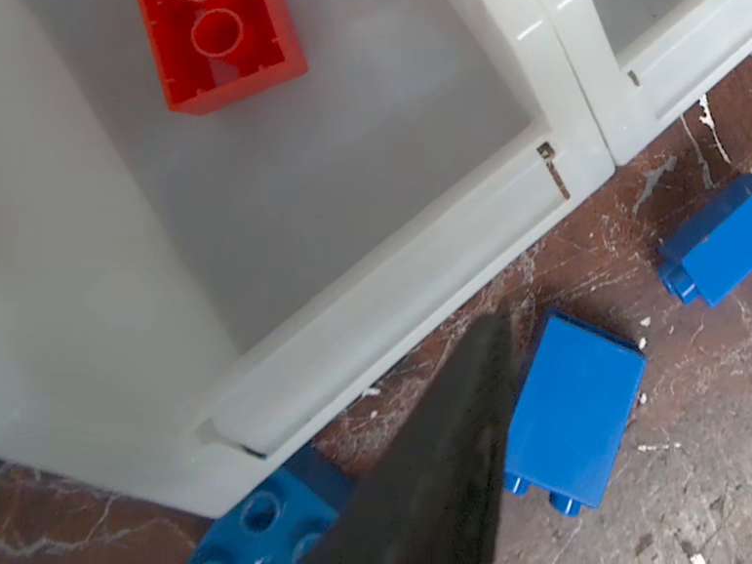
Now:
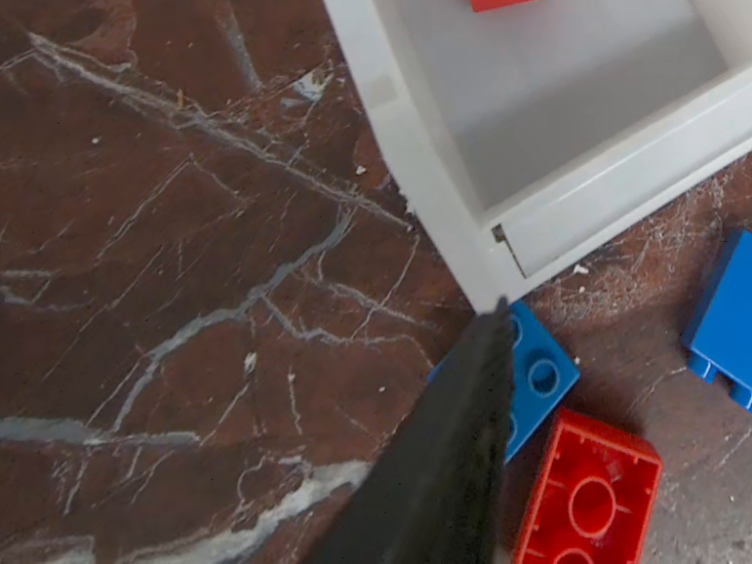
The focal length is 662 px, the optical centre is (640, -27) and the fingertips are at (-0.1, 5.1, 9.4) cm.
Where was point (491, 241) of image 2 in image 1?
[195, 446]
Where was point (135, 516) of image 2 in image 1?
out of view
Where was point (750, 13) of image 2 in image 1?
[516, 85]
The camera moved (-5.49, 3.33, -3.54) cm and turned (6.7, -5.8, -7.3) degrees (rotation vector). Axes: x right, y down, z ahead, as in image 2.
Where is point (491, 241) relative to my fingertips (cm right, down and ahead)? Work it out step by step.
Same point in image 1: (195, 446)
Lens distortion: small
Without the rotation = (195, 446) rotated by (-6.7, 5.8, 7.3) degrees = (192, 475)
Shift in x = 192 - 491 = -299 px
Pixels from centre = 192 - 640 = -448 px
Depth = (focal length * move right - pixels from centre * move ahead) / shift = (662 * (-5.49) - (-448) * (-3.54)) / (-299) = (-3634.38 - 1585.92) / (-299) = -5220.3 / (-299) = 17.5 cm
Right of the camera: about -4.0 cm
Down from the camera: about 6.6 cm
Offset = (right, down, depth) - fingertips = (-4.0, 6.6, 17.5) - (-0.1, 5.1, 9.4) = (-3.9, 1.5, 8.1) cm
Between the fingers? no
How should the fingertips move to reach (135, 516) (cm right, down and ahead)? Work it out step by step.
Same point in image 1: out of view, so can't triangulate
Depth by eye: about 18.5 cm
Right of the camera: about -14.2 cm
Down from the camera: about 14.3 cm
Offset = (right, down, depth) - fingertips = (-14.2, 14.3, 18.5) - (-0.1, 5.1, 9.4) = (-14.1, 9.2, 9.1) cm
Between the fingers? no
